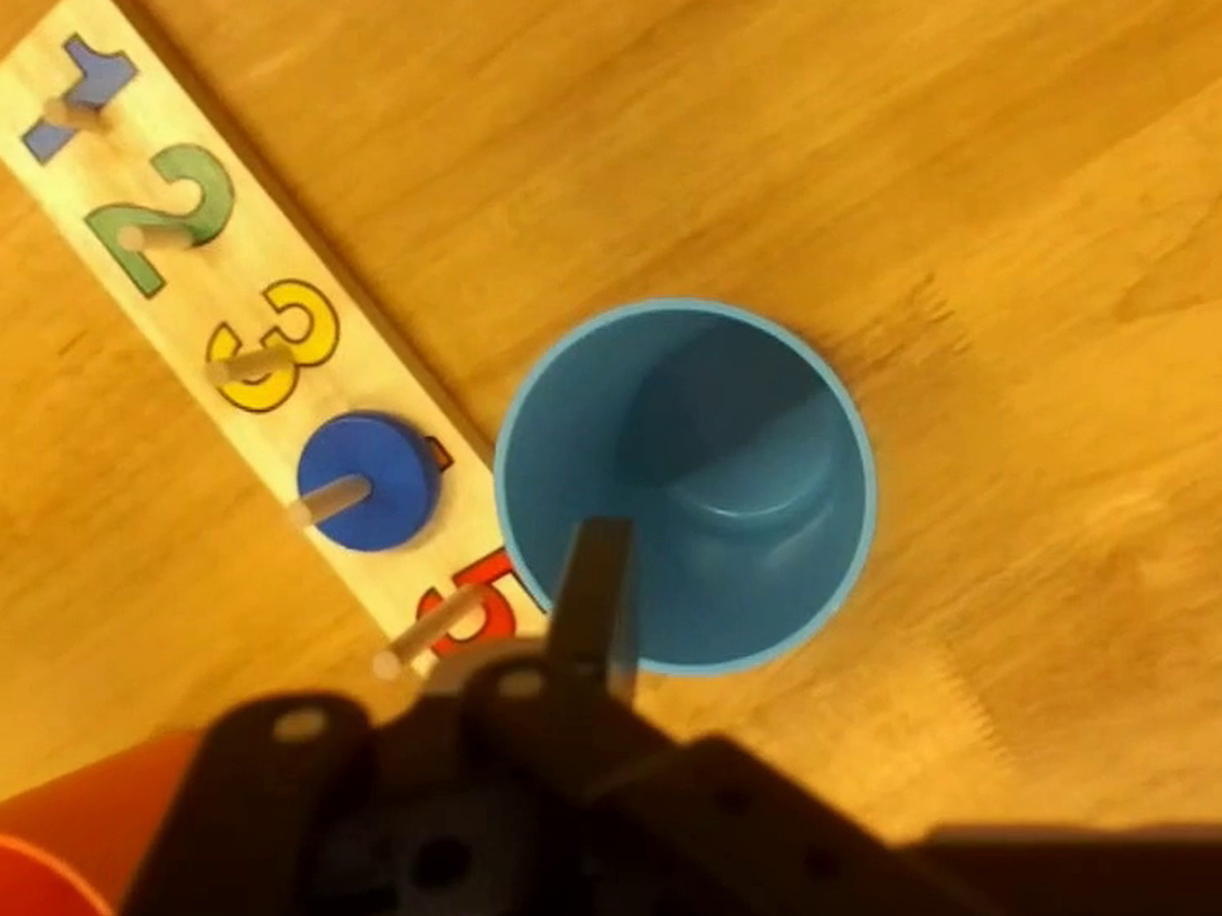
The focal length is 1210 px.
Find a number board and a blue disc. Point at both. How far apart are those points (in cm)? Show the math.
Number board: at (247, 316), depth ~ 33.4 cm
Blue disc: at (391, 463), depth ~ 32.6 cm
Offset across the image ~ 5.8 cm
Depth offset = 33.4 - 32.6 = 0.8 cm
Distance = sqrt(offset across the image**2 + depth offset**2) = sqrt(5.8**2 + 0.8**2) = 5.9 cm
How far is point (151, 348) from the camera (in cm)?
34.9
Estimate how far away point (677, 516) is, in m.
0.327
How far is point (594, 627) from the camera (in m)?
0.127
